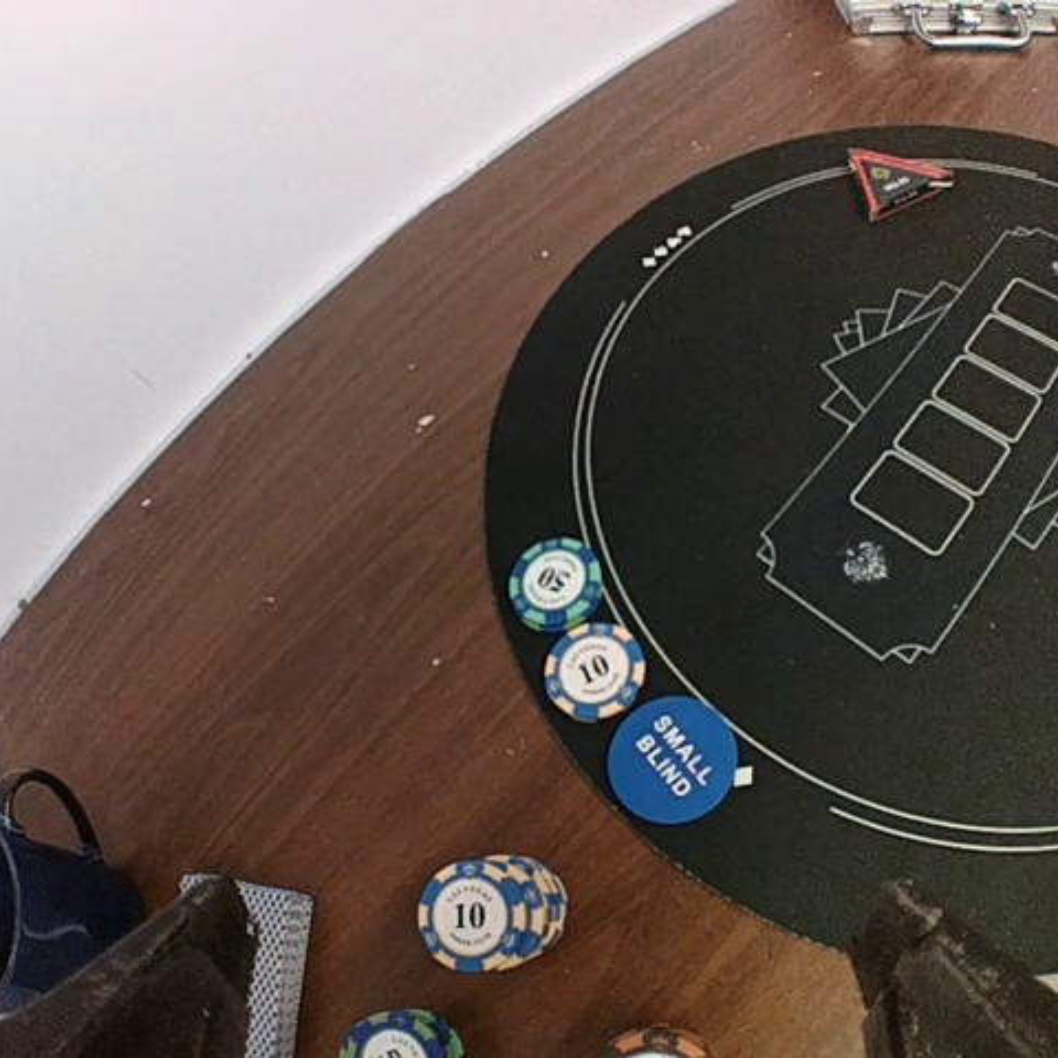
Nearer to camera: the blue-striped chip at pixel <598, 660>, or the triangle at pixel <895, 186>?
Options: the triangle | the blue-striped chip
the blue-striped chip
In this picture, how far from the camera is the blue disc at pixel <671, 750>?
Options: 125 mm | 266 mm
266 mm
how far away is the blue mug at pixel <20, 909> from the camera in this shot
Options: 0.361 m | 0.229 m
0.229 m
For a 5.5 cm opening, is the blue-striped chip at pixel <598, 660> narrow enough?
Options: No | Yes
Yes
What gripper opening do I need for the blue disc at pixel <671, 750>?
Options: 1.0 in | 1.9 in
1.9 in
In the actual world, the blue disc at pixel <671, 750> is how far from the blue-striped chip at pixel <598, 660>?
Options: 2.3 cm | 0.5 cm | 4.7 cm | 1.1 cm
4.7 cm
